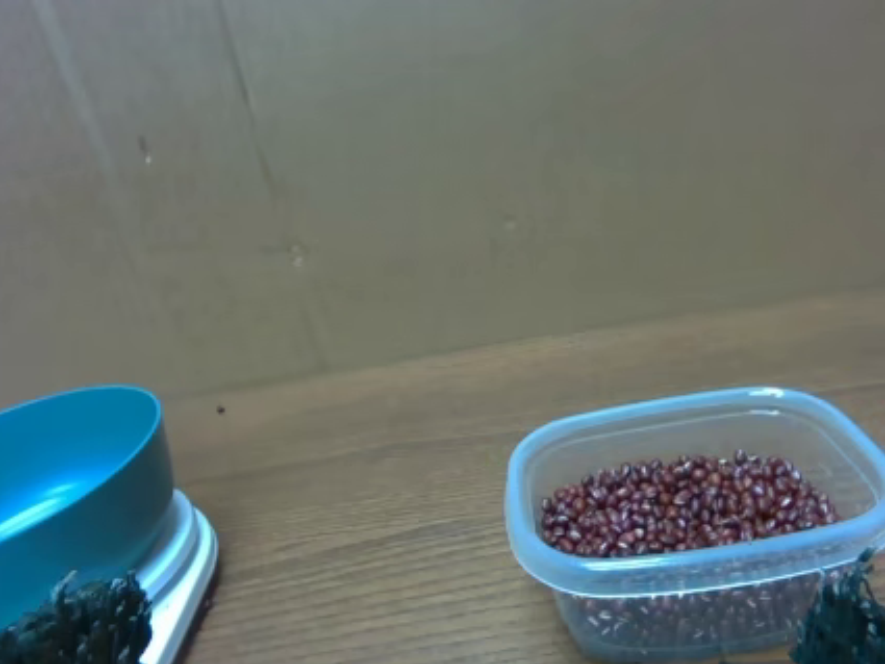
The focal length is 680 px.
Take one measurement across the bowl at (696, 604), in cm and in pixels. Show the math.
Actual span ~ 12.3 cm
Opposite edges: (685, 395), (728, 652)
Span in pixels = sqrt((728 - 685)**2 + (652 - 395)**2) = 261 px
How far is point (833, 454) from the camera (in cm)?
30.7
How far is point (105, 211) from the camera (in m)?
0.580
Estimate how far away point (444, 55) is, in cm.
52.5
